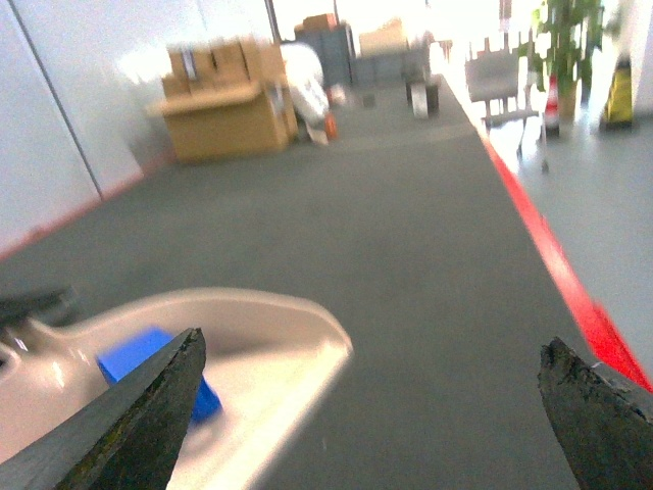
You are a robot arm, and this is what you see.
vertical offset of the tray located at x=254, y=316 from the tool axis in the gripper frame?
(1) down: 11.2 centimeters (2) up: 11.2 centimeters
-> 1
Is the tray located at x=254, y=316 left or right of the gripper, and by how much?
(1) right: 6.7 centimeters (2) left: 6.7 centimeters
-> 2
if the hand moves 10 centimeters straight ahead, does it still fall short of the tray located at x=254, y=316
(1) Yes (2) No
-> 1
